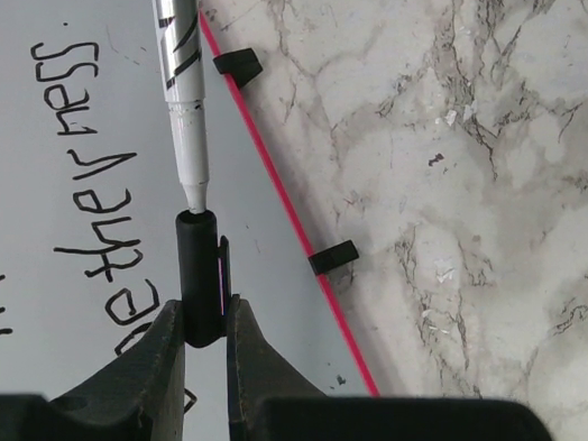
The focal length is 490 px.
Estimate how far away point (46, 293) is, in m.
0.264
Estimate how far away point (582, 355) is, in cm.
25.5
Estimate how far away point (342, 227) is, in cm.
32.9
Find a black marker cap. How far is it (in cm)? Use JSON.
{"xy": [199, 272], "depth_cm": 13.0}
